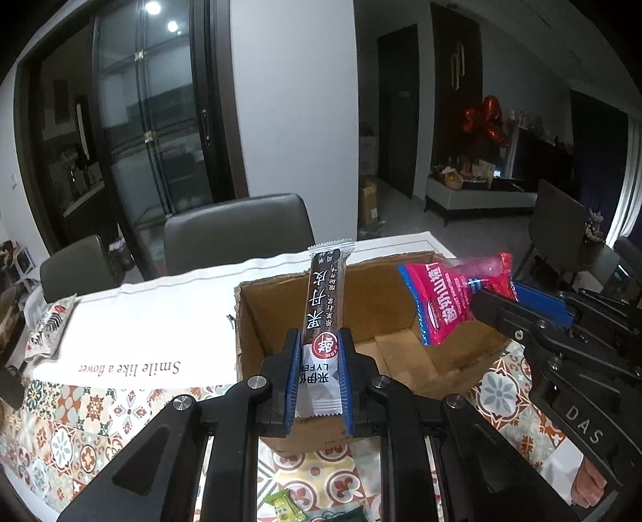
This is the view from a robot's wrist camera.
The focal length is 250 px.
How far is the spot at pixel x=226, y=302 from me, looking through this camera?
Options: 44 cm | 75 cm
44 cm

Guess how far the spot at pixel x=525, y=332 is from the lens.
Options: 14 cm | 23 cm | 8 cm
8 cm

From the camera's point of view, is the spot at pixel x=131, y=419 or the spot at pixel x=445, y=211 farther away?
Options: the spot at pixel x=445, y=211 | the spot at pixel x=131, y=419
the spot at pixel x=445, y=211

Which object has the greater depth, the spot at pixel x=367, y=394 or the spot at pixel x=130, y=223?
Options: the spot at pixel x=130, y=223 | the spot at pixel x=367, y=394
the spot at pixel x=130, y=223

